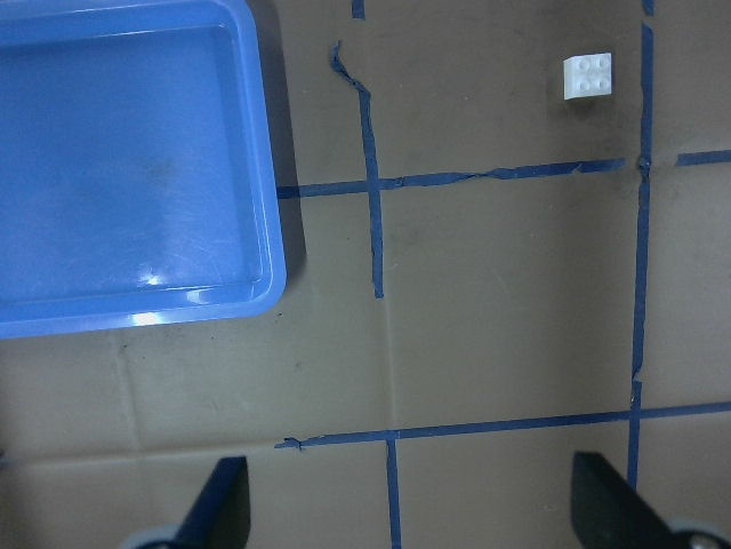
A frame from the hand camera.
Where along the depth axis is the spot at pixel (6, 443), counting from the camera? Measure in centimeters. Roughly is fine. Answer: roughly 51 cm
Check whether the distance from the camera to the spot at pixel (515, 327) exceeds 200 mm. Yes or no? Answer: yes
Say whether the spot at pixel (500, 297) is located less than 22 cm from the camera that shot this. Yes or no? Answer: no
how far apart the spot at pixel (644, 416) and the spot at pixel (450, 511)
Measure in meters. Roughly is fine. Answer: roughly 0.21 m
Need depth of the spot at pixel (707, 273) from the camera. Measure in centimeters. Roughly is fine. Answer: roughly 49 cm
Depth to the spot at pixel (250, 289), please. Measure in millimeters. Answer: roughly 470 mm
